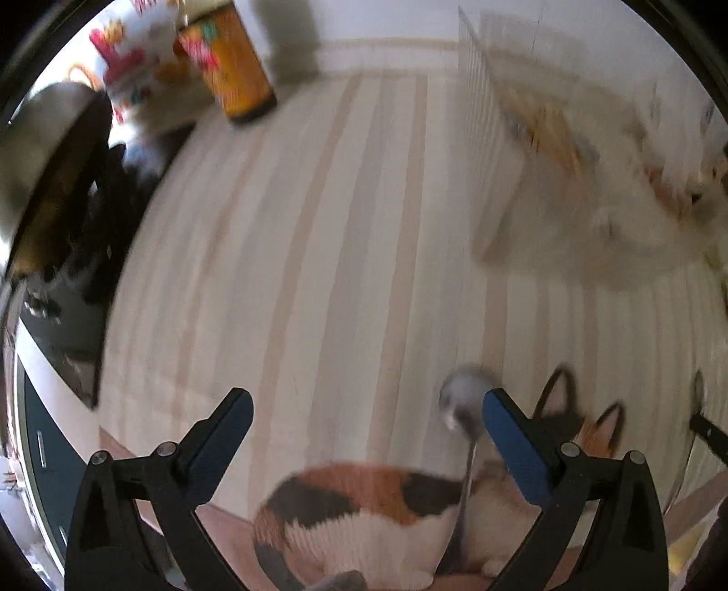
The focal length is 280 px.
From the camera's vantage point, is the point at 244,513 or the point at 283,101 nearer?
the point at 244,513

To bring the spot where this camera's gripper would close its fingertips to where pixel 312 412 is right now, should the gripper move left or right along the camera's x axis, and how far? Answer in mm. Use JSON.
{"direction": "left", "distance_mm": 33}

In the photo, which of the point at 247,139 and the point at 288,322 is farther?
the point at 247,139

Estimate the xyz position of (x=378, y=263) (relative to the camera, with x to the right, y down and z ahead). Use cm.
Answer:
(0.9, -2.8, 17.9)

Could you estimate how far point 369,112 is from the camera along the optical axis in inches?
8.68

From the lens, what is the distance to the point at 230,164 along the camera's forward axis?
9.05 inches

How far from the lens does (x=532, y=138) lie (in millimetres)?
190

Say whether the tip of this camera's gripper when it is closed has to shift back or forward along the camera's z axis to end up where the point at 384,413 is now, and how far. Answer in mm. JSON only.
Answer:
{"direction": "forward", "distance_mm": 25}

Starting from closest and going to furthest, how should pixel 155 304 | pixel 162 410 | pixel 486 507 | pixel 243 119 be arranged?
pixel 486 507, pixel 162 410, pixel 155 304, pixel 243 119

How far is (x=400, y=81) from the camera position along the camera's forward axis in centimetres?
23.1

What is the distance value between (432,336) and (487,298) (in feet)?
0.142

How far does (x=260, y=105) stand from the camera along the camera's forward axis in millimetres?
234

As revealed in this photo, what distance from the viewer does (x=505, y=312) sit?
16.0 centimetres

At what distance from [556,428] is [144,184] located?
493 millimetres

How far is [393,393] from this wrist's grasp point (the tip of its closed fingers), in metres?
0.035

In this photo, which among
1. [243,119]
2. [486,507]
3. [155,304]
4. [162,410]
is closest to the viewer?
[486,507]

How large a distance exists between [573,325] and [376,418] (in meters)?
0.145

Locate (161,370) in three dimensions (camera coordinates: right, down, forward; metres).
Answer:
(-0.170, 0.053, 0.183)

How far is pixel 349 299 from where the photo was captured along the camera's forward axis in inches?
6.93

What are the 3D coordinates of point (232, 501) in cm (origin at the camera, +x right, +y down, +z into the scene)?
(-9.7, 14.2, 14.9)

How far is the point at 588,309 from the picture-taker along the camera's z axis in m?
0.151

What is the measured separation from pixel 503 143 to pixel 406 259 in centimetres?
14.7

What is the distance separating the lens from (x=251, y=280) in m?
0.190

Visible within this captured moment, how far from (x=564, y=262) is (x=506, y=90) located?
0.715ft

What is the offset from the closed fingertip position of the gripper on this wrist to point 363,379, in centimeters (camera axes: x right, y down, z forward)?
(-0.1, 0.8, 3.2)

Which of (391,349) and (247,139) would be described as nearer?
(391,349)

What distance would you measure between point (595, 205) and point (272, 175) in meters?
0.285
